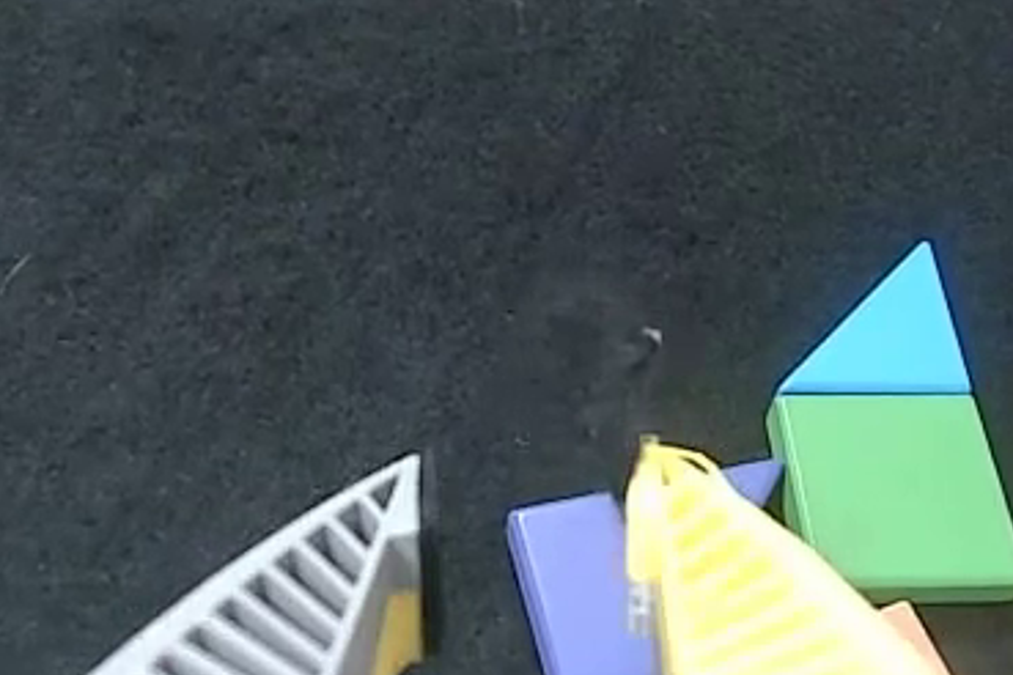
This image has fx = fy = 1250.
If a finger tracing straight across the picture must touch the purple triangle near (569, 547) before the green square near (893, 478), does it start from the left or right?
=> left
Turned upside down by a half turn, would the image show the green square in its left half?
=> yes
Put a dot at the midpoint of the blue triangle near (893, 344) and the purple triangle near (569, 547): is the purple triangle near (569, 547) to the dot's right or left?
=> left
